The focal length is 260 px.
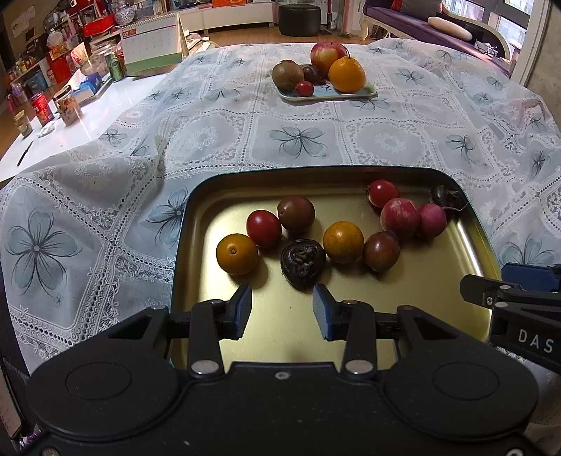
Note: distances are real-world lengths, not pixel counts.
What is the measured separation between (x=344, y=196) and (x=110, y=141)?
1.481 ft

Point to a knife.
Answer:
(25, 152)

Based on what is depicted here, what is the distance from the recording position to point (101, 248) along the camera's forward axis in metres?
0.20

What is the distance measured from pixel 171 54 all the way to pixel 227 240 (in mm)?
913

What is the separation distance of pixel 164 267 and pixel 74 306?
11.4cm

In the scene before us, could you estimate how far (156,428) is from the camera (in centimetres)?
3.7

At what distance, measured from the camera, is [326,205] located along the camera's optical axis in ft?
0.92

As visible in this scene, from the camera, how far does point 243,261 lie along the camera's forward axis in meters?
0.22

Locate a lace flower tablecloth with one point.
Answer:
(298, 137)

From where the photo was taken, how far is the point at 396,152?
1.066ft

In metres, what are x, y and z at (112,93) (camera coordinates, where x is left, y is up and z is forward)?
(0.681, 0.542, 0.773)

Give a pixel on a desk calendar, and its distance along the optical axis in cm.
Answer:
[151,46], 70.7 cm

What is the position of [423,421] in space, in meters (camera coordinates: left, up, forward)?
(-0.029, -0.040, 0.037)

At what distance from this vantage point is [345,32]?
2.00 meters

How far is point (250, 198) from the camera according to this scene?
28.6cm

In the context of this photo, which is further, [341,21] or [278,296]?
[341,21]

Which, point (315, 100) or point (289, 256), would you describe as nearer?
point (289, 256)

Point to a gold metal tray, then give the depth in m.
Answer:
(403,287), 0.231 m

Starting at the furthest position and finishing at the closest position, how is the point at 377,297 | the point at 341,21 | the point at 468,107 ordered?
the point at 341,21
the point at 468,107
the point at 377,297

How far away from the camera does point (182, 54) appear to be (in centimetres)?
75.9

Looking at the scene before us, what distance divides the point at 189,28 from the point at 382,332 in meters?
3.14

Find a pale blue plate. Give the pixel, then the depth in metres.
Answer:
(364,93), 0.425 metres
